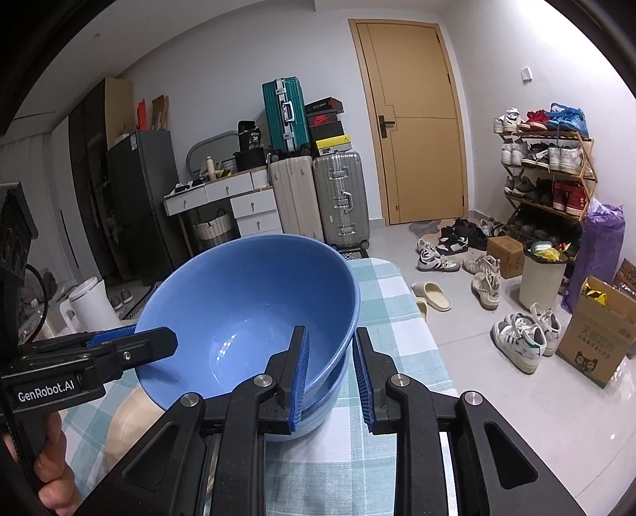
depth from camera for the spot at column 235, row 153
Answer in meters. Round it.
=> ~1.9 m
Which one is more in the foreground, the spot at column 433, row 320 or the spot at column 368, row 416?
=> The spot at column 368, row 416
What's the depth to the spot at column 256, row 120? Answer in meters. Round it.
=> ~2.1 m
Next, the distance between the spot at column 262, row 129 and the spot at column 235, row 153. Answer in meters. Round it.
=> ~0.4 m
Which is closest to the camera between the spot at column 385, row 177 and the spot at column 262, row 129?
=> The spot at column 262, row 129
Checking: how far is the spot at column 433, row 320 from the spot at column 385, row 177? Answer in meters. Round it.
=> ~2.0 m
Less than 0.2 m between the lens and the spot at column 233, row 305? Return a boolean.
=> False
